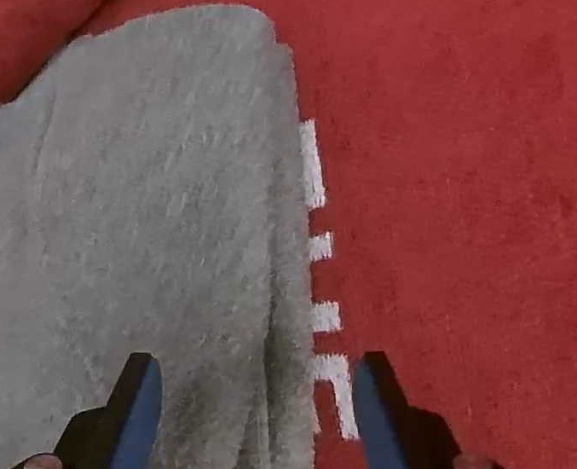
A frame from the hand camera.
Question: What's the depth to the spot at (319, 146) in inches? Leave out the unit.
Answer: 6.6

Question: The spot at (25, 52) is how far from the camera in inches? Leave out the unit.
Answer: 10.0

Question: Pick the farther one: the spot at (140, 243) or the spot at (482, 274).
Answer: spot at (140, 243)

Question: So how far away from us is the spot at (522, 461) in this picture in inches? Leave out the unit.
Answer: 4.7

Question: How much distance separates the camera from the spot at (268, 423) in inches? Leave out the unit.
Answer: 5.9

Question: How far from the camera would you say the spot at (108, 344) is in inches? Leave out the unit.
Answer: 6.4

